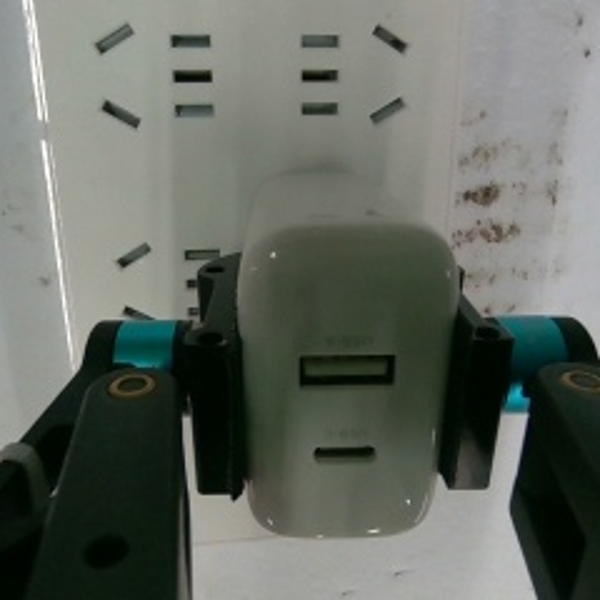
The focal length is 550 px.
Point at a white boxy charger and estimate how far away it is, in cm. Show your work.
Position in the image: (348, 293)
Edges: (243, 355), (448, 355)
Span in pixels = 448 - 243 = 205 px
True span ~ 3.1 cm
Depth = focal length * true span / span in pixels = 550 * 3.1 / 205 = 8.3 cm
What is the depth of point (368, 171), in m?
0.12
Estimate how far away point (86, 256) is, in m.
0.12
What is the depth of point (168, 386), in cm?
7.5
